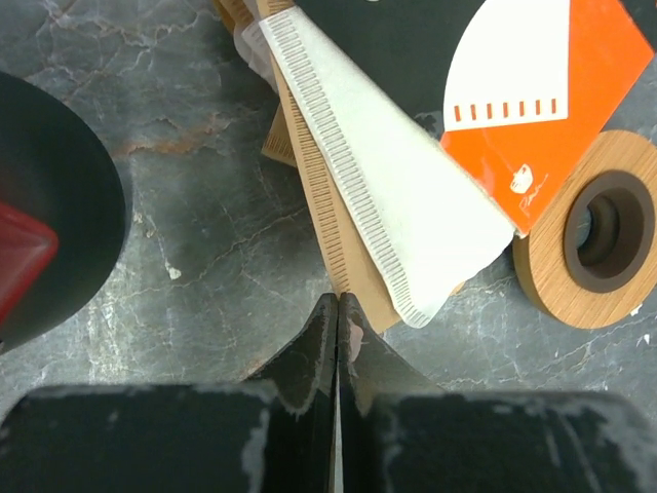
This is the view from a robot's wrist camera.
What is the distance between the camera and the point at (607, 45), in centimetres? 15.6
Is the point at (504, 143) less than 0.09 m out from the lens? No
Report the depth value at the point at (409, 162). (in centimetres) 14.1
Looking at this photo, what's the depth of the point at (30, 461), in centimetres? 3.1
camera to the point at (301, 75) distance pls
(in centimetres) 12.6
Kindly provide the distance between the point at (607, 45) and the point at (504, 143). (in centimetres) 5.4
